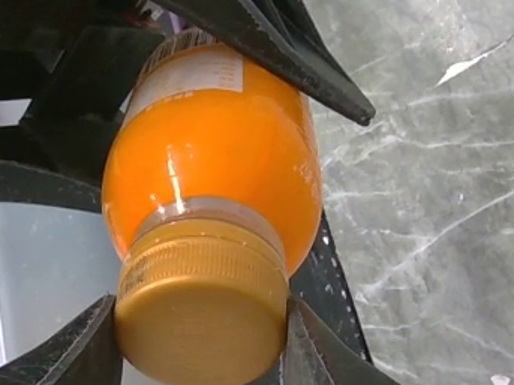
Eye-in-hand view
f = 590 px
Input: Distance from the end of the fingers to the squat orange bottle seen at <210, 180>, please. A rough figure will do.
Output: Approximately 33 millimetres.
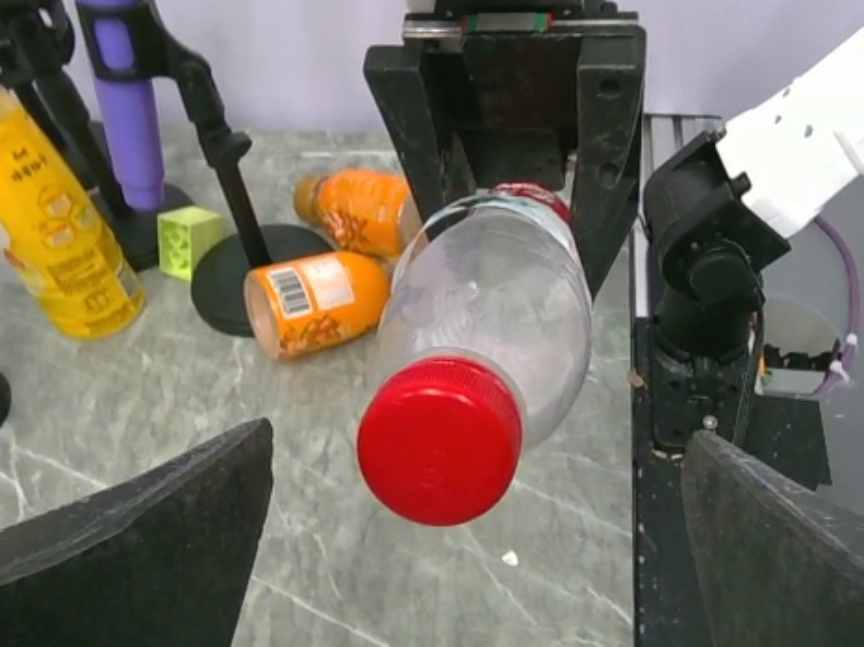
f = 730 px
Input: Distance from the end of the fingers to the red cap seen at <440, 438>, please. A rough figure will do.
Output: Approximately 16 millimetres.
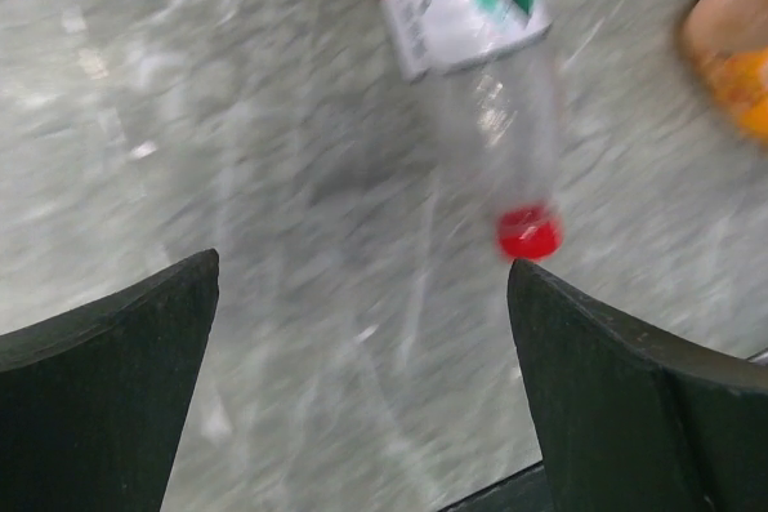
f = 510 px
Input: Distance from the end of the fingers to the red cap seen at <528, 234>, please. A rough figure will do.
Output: Approximately 118 millimetres.
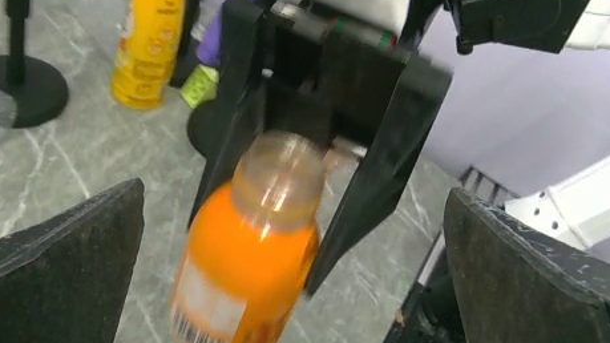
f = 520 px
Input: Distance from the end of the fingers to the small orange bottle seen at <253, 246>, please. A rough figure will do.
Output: Approximately 86 millimetres.
